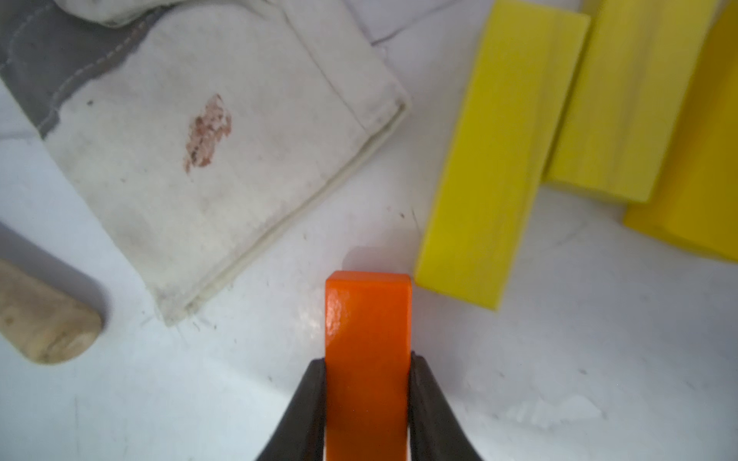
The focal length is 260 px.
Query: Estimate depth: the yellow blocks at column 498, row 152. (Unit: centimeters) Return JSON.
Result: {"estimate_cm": 8.5}
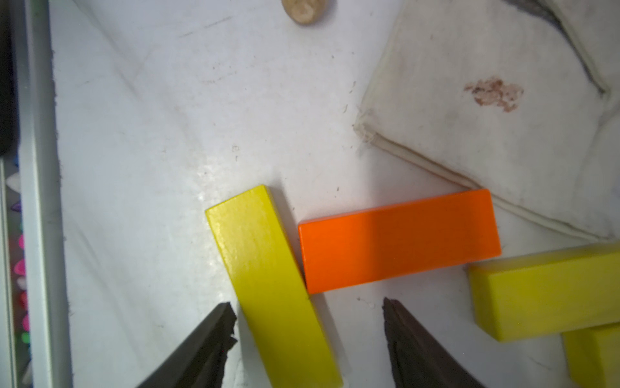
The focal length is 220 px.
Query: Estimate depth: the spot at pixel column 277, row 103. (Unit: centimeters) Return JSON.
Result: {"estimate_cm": 11.3}
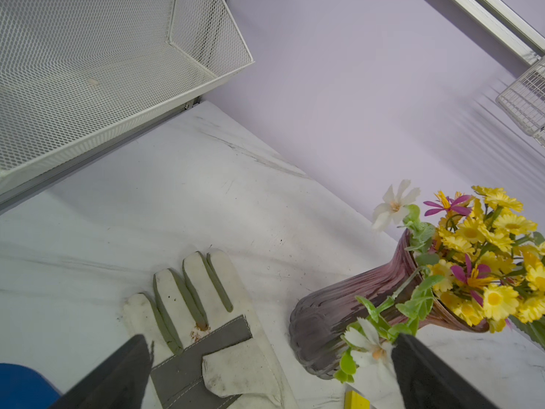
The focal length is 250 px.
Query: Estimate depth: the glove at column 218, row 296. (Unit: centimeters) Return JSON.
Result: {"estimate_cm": 33.2}
